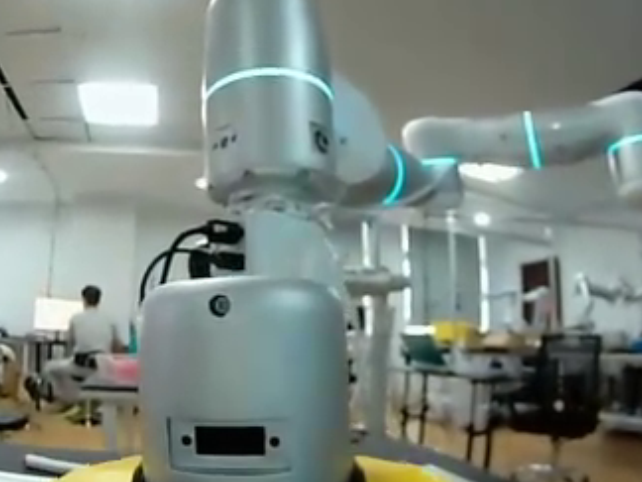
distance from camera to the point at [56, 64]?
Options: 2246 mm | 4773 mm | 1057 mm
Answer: 2246 mm
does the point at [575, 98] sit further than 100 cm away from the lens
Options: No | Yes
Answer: Yes
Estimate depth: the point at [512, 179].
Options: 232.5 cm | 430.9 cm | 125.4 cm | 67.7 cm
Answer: 430.9 cm
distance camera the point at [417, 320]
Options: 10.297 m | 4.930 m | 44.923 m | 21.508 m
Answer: 4.930 m
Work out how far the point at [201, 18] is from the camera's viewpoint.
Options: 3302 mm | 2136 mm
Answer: 2136 mm
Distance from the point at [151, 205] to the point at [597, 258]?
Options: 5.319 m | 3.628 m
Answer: 5.319 m
